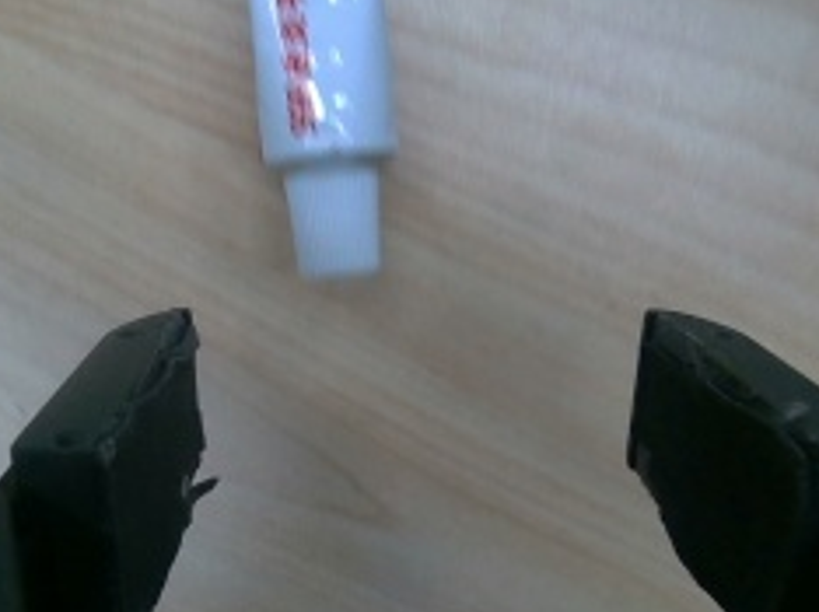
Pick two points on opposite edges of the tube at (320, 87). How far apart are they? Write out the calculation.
Real size ~ 2.0 cm
Edges: (255, 93), (391, 81)
Size in the image = sqrt((391 - 255)**2 + (93 - 81)**2) = 137 px
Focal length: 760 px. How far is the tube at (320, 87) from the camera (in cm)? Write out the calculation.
Distance = focal length * real size / size in the image = 760 * 2.0 / 137 = 11.1 cm
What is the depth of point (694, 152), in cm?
13.1
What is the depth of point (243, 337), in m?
0.14
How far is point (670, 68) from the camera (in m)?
0.13
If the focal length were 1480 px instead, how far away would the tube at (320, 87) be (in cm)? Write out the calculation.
Distance = focal length * real size / size in the image = 1480 * 2.0 / 137 = 21.6 cm
